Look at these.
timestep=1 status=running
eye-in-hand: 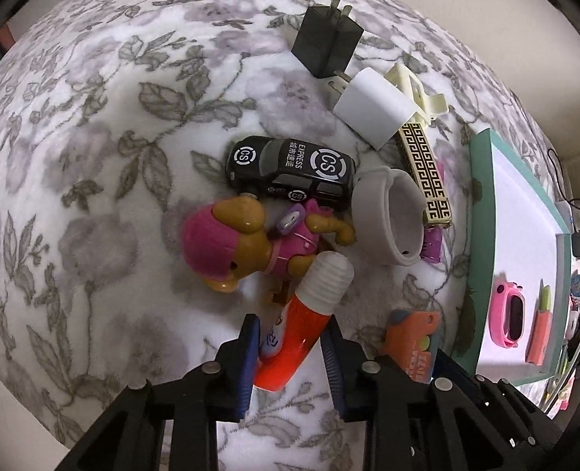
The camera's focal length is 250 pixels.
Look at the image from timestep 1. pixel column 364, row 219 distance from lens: 116 mm
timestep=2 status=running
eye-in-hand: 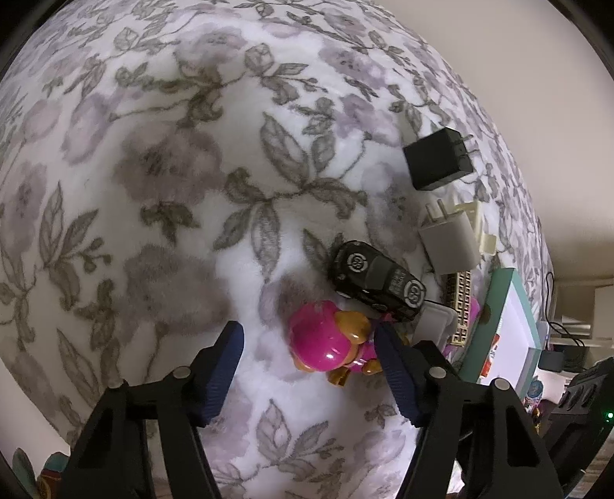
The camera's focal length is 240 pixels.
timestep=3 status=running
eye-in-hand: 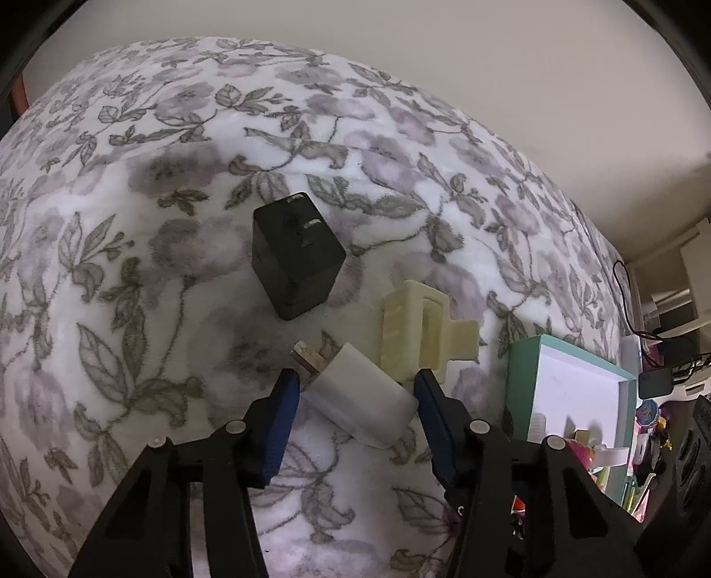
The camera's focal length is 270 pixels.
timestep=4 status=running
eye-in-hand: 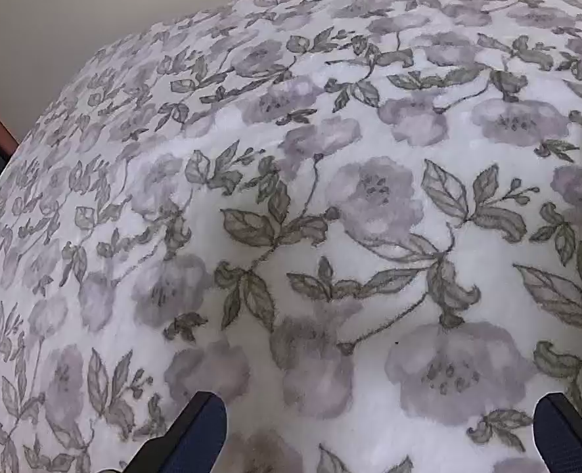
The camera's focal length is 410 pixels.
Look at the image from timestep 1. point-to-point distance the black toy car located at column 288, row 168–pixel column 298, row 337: 78 mm
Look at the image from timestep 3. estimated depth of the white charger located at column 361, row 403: 105 mm
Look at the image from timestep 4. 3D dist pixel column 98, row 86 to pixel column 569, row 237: 683 mm
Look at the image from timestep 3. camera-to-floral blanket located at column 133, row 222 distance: 128 mm
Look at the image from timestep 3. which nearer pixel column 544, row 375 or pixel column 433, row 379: Pixel column 433, row 379
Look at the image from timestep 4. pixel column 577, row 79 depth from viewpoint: 268 mm
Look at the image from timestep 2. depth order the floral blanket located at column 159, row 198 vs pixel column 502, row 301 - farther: Pixel column 502, row 301
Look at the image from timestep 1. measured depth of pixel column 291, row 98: 155 mm
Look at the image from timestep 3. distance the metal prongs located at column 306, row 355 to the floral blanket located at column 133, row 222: 145 mm
